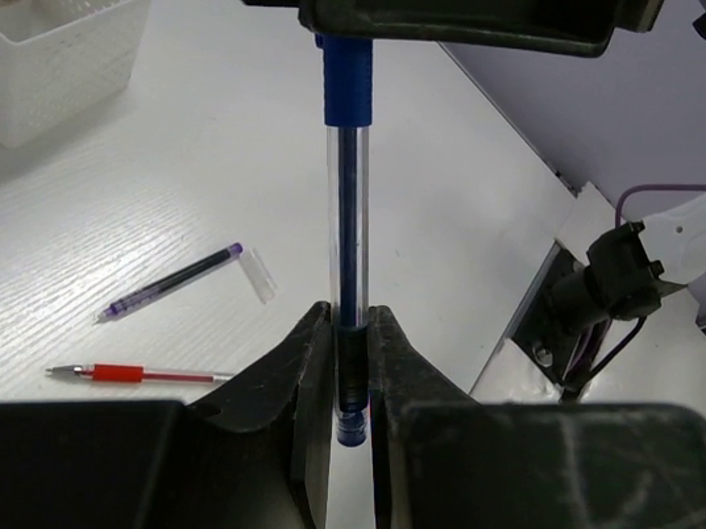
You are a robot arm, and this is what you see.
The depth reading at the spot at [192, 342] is 36.7 cm.
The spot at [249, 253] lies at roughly 42.3 cm from the camera.
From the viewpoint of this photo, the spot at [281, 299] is 41.9 cm away.
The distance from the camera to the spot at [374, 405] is 7.8 cm.
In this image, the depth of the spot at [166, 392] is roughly 34.3 cm.
